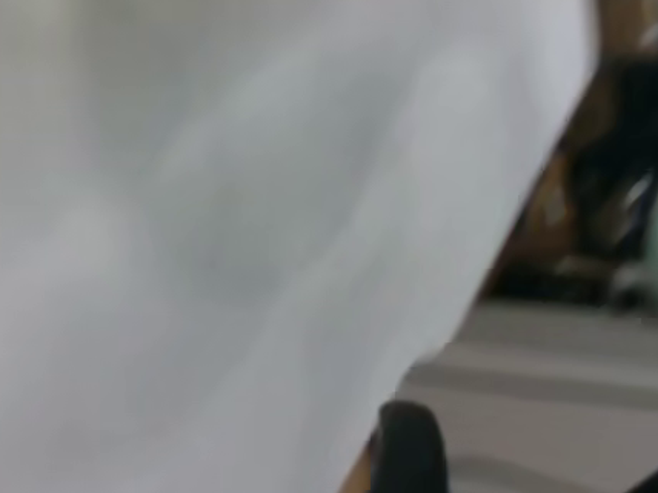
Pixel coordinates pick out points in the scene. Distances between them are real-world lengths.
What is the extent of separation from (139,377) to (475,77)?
31.4 centimetres

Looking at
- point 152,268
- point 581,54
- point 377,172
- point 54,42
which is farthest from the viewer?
point 581,54

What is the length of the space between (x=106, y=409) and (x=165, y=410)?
0.028 metres

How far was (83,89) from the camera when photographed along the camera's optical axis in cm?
24.7

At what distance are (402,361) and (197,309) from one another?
7.00 inches

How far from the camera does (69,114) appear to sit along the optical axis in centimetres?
24.3

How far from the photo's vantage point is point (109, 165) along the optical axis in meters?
0.257

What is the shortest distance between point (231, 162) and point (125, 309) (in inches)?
2.71

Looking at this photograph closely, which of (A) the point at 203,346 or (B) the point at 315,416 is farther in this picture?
(B) the point at 315,416

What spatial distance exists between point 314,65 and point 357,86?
0.038 m

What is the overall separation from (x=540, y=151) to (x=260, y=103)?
380mm

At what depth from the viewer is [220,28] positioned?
0.300m

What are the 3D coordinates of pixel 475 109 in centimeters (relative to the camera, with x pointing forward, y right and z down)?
(52.8, 8.2, -7.6)

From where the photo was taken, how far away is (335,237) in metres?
0.382

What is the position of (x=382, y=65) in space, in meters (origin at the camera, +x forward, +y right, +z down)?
(0.412, 0.023, -0.079)

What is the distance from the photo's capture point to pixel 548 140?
0.678m

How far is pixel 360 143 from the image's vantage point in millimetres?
397

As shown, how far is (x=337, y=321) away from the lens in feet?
1.274

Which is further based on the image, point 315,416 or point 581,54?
point 581,54

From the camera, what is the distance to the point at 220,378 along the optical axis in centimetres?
31.2

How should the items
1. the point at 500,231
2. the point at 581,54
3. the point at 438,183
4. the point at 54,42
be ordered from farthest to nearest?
the point at 581,54
the point at 500,231
the point at 438,183
the point at 54,42

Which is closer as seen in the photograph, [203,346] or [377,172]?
[203,346]

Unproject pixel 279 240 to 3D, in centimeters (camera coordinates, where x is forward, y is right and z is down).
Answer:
(34.2, -1.8, -0.2)
